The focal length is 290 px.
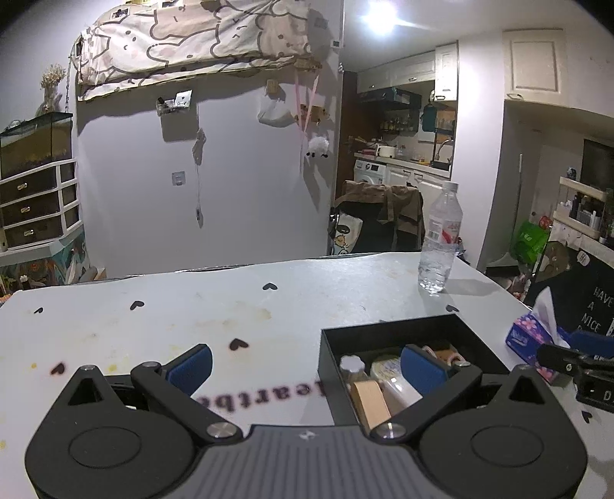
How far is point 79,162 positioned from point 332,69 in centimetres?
111.8

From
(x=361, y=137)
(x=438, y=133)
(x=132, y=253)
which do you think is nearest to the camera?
(x=132, y=253)

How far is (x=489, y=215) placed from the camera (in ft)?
4.85

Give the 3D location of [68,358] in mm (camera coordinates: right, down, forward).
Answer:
(-356, 117, 307)

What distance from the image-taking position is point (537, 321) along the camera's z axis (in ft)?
1.15

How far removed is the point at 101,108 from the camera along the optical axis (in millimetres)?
757

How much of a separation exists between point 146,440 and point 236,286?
492 millimetres

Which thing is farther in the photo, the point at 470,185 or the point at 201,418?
the point at 470,185

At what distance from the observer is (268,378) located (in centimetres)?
33.7

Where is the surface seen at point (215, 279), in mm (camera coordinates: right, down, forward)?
(-180, -2, 548)

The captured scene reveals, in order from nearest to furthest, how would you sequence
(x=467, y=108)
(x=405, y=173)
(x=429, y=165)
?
(x=467, y=108)
(x=429, y=165)
(x=405, y=173)

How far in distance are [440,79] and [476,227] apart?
3.860 feet

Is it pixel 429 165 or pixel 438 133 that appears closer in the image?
pixel 438 133

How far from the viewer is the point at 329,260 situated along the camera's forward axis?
64.8cm

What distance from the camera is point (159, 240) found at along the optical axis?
1094mm

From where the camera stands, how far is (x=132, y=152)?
899mm

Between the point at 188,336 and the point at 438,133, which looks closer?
the point at 188,336

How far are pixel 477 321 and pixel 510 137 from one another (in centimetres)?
154.1

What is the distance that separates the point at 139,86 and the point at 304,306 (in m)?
1.02

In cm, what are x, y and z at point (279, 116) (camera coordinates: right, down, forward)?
(-10.5, -65.2, 100.6)

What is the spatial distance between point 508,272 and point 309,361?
1795 millimetres

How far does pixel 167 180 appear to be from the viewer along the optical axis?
39.46 inches

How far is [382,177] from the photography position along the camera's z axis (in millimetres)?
2601
